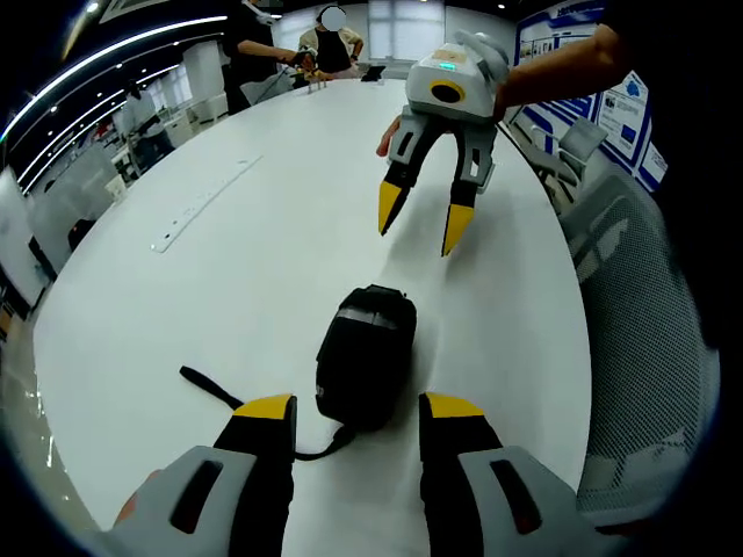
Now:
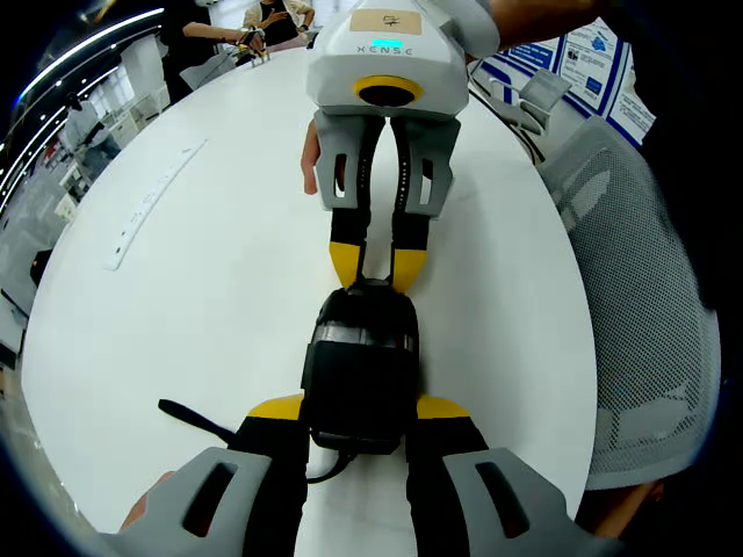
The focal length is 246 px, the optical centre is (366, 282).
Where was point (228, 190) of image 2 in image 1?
[280, 203]
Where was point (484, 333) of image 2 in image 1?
[487, 350]
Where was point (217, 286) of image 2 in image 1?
[260, 278]
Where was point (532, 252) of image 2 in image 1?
[542, 286]
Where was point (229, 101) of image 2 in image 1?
[285, 123]
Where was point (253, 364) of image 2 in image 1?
[280, 346]
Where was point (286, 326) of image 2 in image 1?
[315, 319]
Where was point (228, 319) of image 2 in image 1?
[265, 306]
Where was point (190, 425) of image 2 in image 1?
[208, 392]
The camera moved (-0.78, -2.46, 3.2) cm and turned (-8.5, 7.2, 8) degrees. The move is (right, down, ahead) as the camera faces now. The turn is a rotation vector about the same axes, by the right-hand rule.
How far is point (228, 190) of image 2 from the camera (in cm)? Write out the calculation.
Same point in image 1: (280, 203)
Lens distortion: too large to triangulate
Depth ≈ 26.0 cm
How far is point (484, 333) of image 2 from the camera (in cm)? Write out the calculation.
Same point in image 1: (487, 350)
Lens distortion: too large to triangulate
Depth ≈ 18.0 cm
